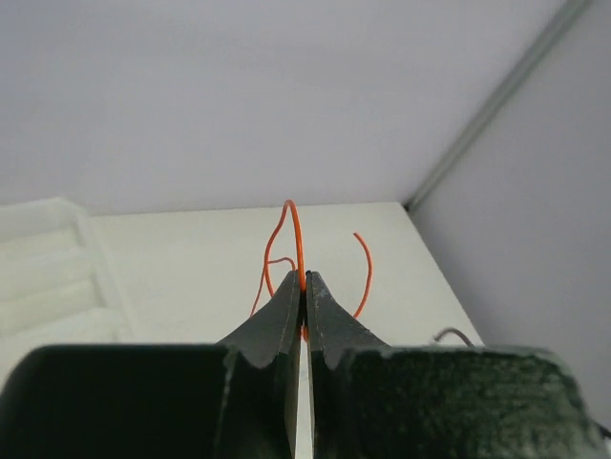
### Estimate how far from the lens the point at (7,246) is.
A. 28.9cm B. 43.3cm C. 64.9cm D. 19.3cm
C. 64.9cm

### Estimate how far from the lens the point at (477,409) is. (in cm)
3.0cm

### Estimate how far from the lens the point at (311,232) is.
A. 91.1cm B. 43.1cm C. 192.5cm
A. 91.1cm

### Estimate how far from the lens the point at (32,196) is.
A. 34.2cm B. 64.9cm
B. 64.9cm

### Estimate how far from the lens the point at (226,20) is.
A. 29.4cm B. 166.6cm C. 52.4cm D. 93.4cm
C. 52.4cm

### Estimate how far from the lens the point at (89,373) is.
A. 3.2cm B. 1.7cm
A. 3.2cm

